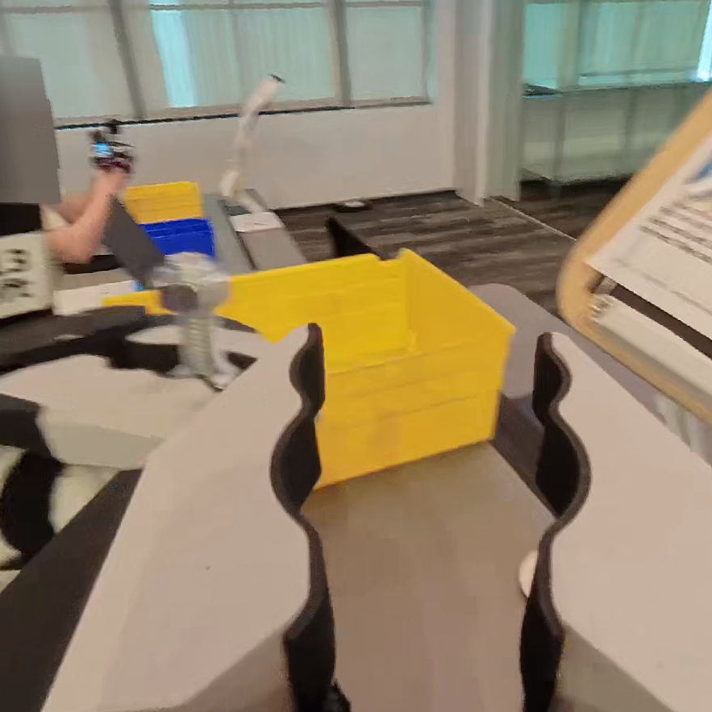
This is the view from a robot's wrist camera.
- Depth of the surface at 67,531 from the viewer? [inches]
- It's 3.4 in away.
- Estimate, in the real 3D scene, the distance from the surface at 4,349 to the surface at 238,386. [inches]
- It's about 5.5 in.
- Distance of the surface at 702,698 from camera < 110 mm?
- yes
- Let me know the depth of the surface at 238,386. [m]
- It's about 0.113 m away.
